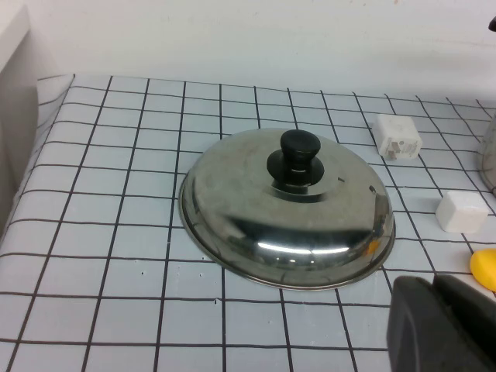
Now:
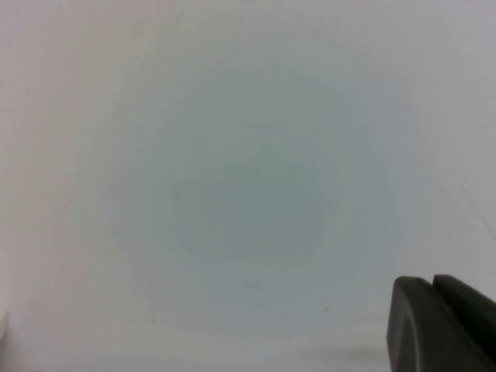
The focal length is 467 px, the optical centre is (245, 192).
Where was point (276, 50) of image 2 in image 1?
out of view
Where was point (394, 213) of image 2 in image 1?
out of view
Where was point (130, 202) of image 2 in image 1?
out of view
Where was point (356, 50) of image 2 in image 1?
out of view
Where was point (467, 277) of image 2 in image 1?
out of view
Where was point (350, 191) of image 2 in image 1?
out of view
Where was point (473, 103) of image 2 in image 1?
out of view
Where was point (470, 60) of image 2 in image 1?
out of view
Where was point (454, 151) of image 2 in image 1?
out of view
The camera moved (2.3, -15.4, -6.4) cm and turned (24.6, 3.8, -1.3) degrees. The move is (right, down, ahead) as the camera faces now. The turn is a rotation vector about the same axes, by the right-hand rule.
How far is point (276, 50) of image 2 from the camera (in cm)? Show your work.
Match in image 1: out of view, so can't triangulate
Depth by eye ≈ 64.0 cm
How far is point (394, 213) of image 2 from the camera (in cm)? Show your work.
Match in image 1: out of view, so can't triangulate
Depth by eye ≈ 71.2 cm
